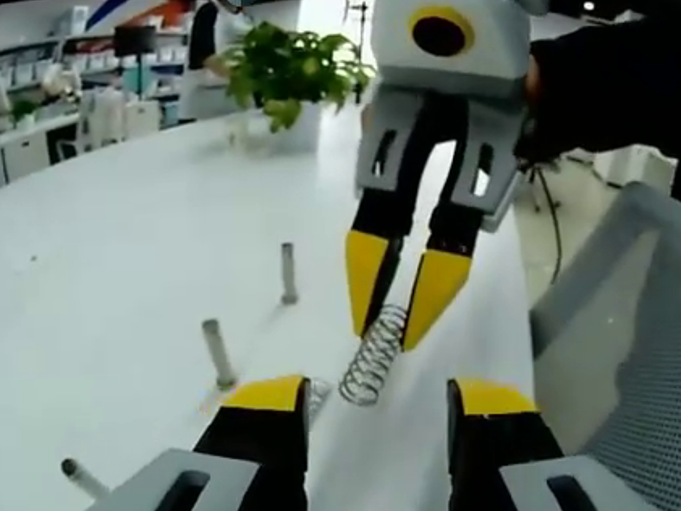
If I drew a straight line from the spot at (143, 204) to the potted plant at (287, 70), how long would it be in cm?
45.1 cm
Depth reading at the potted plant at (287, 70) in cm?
71.2 cm
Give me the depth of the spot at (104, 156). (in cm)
83.6 cm
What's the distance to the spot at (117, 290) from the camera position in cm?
31.2 cm
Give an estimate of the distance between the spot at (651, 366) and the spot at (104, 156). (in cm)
121.7 cm
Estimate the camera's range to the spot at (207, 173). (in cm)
66.8 cm
